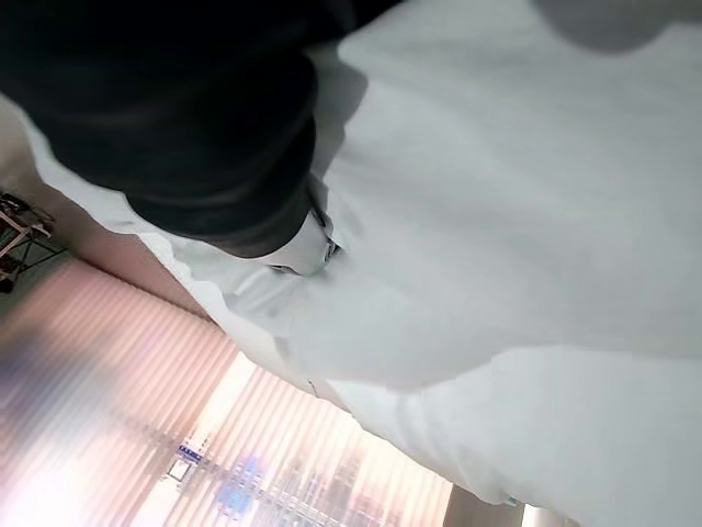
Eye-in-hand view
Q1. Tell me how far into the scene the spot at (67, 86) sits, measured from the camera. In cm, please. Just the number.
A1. 10.4

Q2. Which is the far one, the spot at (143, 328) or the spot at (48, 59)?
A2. spot at (143, 328)

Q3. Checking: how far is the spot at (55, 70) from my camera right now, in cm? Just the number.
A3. 10.1

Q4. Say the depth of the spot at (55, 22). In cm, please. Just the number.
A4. 9.3

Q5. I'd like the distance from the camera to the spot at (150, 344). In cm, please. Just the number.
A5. 208.9

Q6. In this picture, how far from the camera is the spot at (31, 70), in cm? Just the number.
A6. 10.3

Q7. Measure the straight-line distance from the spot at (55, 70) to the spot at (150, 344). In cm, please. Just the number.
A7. 228.6

